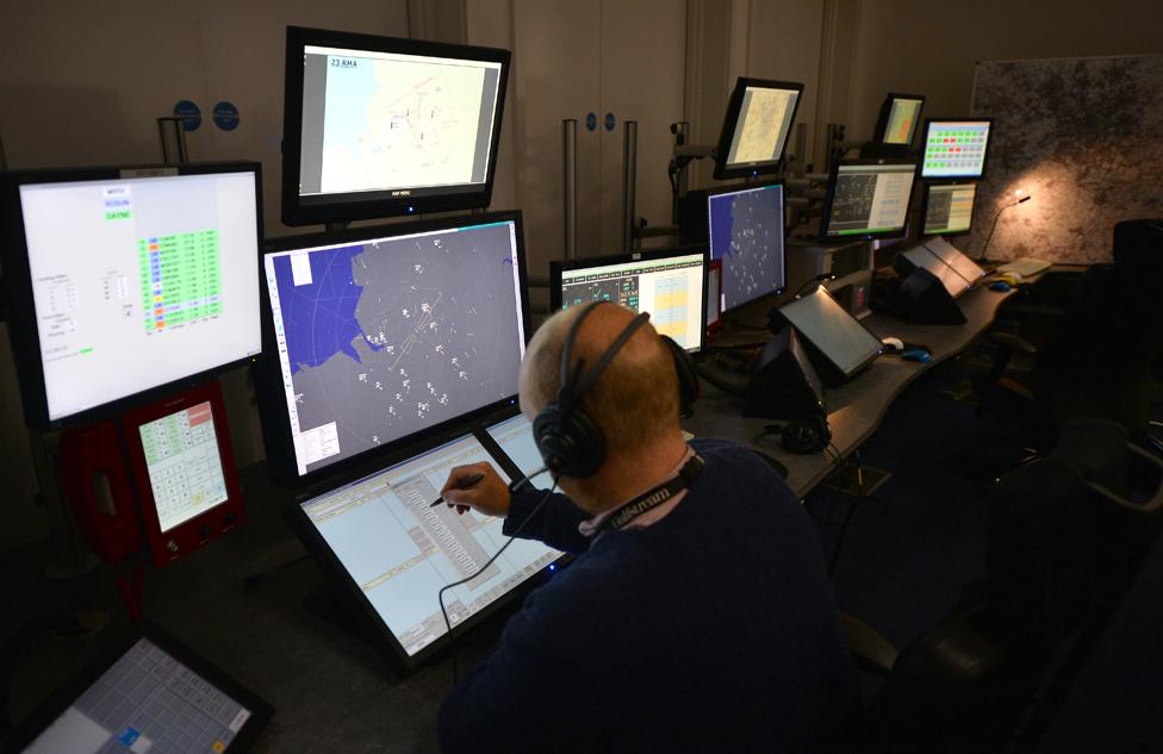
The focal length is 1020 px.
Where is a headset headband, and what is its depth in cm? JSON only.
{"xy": [591, 377], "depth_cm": 112.0}
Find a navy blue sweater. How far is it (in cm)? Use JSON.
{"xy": [669, 633], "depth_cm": 109.0}
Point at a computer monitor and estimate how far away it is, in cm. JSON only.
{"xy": [389, 336], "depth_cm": 156.6}
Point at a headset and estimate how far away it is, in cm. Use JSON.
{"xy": [577, 428], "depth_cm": 111.3}
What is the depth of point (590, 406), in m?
1.131
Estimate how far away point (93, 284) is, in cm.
128.3
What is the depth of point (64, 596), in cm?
147.8
